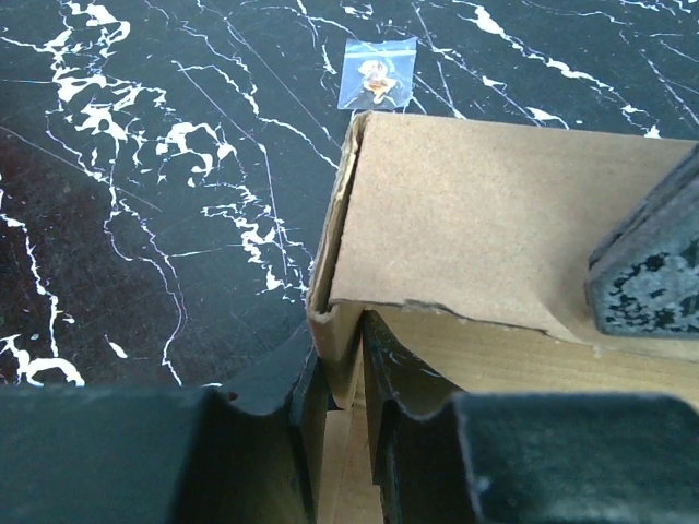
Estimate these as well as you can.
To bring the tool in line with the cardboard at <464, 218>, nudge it right.
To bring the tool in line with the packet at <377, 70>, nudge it right.
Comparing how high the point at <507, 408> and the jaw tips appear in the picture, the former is lower.
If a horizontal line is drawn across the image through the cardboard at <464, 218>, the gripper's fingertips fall below it.
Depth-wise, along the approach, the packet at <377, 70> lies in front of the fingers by 15.6 cm.
